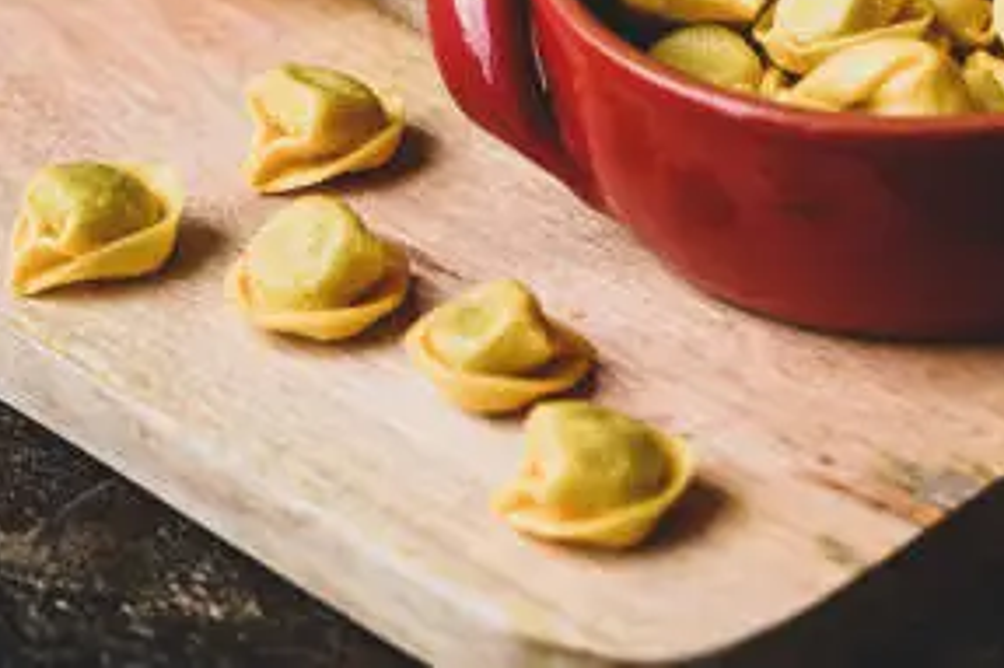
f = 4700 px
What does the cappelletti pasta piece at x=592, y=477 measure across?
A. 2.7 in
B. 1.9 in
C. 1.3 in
C.
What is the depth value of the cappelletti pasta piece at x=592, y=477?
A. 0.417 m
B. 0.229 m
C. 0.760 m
C.
